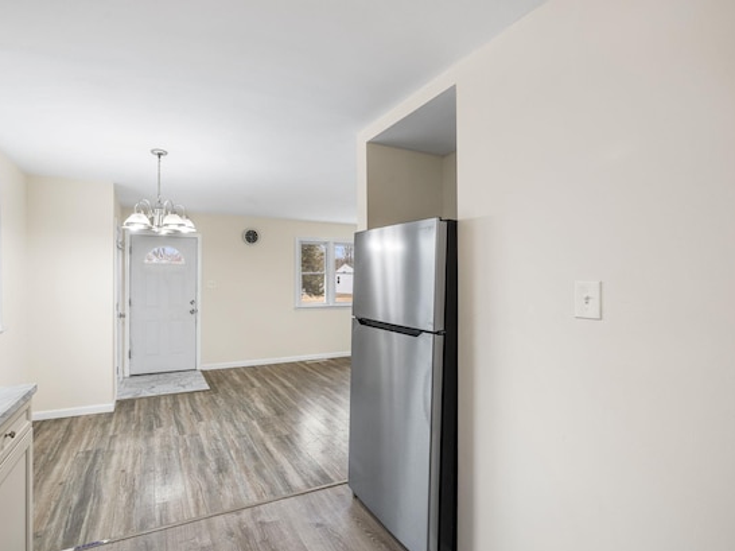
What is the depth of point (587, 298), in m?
1.207
